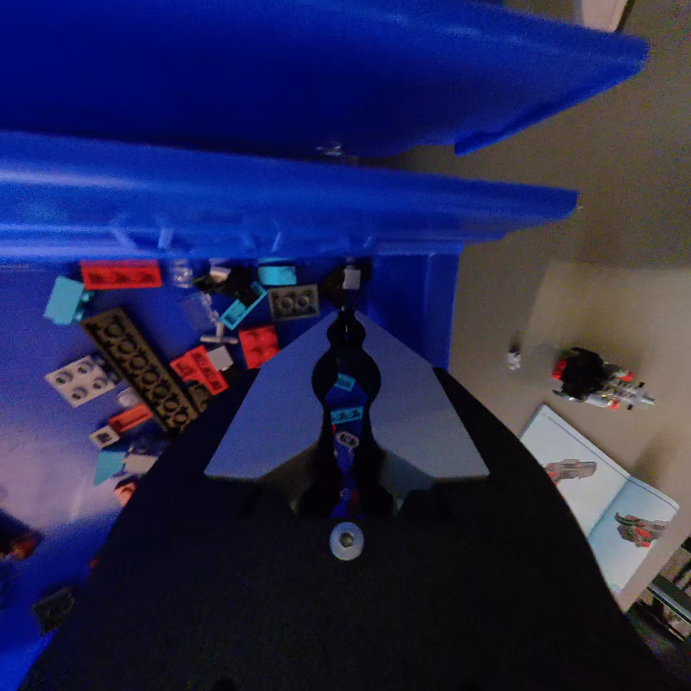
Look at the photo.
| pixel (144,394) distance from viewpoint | 130 millimetres |
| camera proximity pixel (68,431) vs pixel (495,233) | Pixel (495,233) |
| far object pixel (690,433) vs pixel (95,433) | Pixel (690,433) |
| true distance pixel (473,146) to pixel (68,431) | 206 millimetres |
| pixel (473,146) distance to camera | 113 millimetres |
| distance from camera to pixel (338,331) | 123 millimetres |
